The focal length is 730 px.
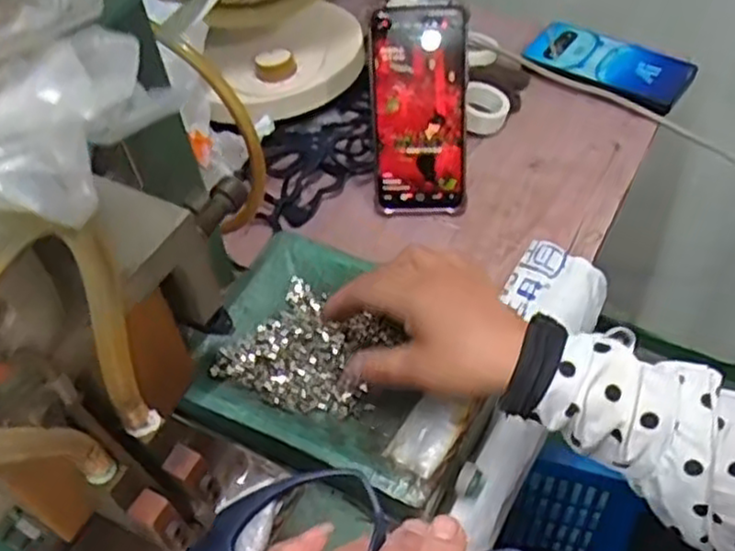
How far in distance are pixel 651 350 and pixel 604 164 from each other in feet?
2.686

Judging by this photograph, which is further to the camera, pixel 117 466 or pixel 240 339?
pixel 240 339

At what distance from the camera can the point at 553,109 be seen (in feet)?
2.395

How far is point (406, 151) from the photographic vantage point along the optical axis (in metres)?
0.620

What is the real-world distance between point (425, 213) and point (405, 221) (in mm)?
19

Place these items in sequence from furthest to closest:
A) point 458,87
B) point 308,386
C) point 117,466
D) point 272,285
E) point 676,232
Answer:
point 676,232 → point 458,87 → point 272,285 → point 308,386 → point 117,466

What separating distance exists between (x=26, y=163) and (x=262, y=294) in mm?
381

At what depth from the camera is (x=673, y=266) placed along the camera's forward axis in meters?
1.234

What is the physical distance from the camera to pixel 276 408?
45.2cm

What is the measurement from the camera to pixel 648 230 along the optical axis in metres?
1.195

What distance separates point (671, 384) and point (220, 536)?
25.0 cm

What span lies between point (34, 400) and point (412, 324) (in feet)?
0.808

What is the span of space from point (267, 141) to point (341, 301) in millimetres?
308

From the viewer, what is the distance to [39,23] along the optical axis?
12.9 centimetres

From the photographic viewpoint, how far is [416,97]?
0.603 m

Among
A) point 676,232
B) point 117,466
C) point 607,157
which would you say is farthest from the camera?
point 676,232

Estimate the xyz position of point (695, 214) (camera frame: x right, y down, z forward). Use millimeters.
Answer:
(497, -92, 1108)

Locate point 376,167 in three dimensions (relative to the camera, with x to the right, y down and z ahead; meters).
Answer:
(0.008, -0.094, 0.645)

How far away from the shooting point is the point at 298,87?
71.0cm

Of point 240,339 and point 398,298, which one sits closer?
point 398,298

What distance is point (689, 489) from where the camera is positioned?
37.3 centimetres

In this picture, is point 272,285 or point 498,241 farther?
point 498,241

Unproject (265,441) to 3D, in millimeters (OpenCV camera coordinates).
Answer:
(-63, 102, 443)
